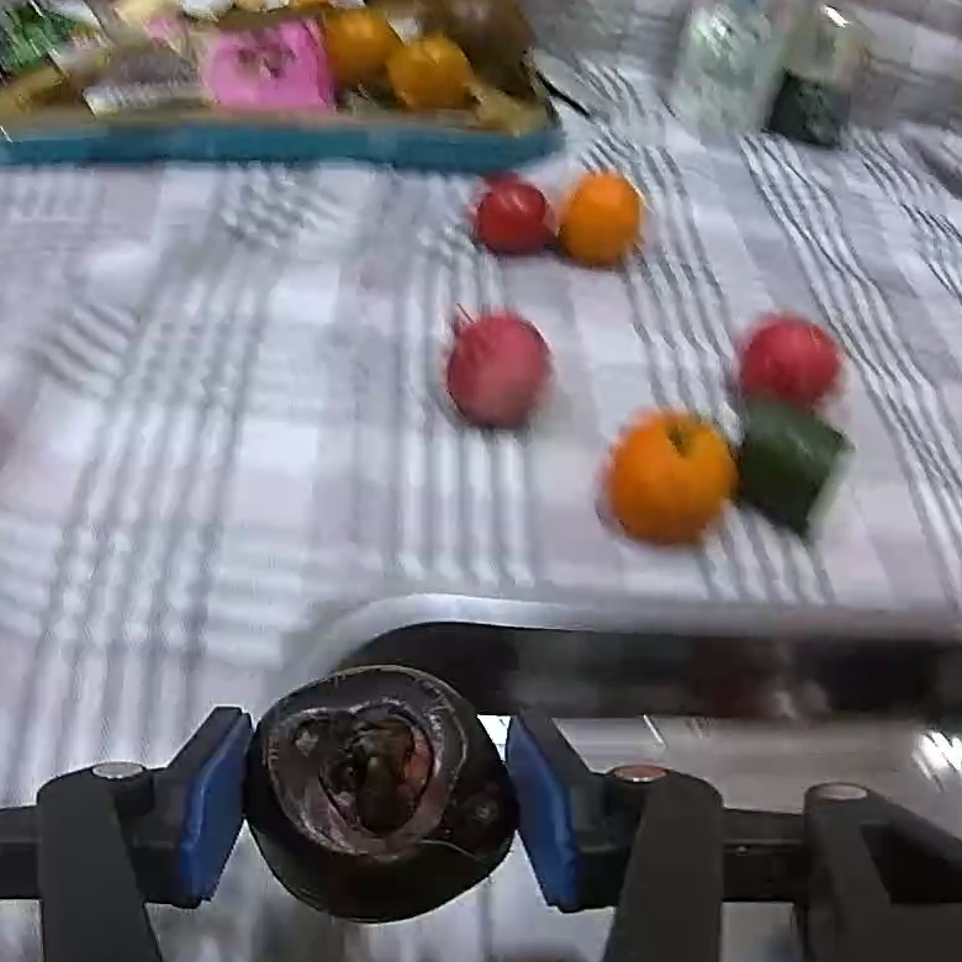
Query: When painting this scene from back to front, would the tomato located at (511,213) be painted after the dark purple round fruit located at (378,785)? Format: JSON
Result: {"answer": "no"}
Query: Which side of the frame should the arm head for if it wants to avoid the blue tray located at (253,143): left or right? Format: JSON
Result: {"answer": "right"}
Query: Turn the image upside down: which of the tomato located at (511,213) or the dark purple round fruit located at (378,785) would now appear higher? Format: JSON
Result: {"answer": "the dark purple round fruit"}
